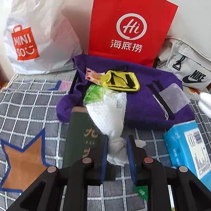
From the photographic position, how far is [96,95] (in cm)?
26.2

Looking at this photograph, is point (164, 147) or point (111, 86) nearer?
point (164, 147)

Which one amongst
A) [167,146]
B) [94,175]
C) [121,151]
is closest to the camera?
[94,175]

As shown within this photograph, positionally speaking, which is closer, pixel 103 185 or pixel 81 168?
pixel 81 168

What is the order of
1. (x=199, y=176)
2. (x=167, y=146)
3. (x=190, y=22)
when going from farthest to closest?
(x=190, y=22), (x=167, y=146), (x=199, y=176)

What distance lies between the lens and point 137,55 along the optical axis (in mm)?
335

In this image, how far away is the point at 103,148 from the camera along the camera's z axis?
93 mm

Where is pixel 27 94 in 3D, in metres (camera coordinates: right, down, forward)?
(-0.217, -0.031, 0.266)

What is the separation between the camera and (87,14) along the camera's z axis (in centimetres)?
30.7

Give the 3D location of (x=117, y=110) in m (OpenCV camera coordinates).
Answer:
(0.014, 0.005, 0.136)

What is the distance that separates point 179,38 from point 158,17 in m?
0.12

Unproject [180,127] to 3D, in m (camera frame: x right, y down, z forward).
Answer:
(0.159, 0.047, 0.206)

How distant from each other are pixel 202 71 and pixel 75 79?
473 millimetres

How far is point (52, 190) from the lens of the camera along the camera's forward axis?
1.92 inches

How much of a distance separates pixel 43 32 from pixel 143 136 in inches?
12.87

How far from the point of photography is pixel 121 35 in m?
0.28

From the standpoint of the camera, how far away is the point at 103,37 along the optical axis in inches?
11.57

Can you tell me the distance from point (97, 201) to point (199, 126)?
0.36 meters

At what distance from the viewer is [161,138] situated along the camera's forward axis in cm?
24.8

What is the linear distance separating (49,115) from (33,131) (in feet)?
0.18

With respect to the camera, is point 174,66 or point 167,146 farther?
point 174,66

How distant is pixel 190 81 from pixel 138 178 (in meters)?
0.47

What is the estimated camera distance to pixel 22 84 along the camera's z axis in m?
0.28
